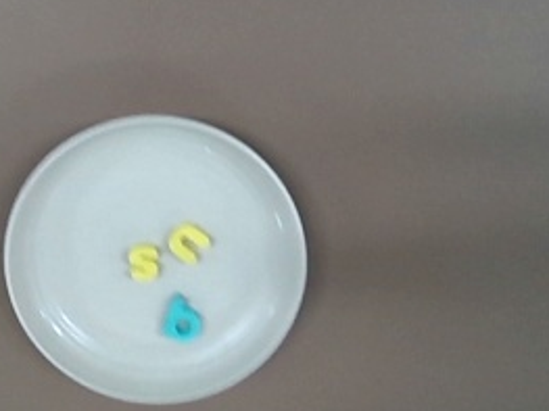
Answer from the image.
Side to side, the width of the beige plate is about 200mm.
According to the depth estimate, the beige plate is 560mm from the camera.
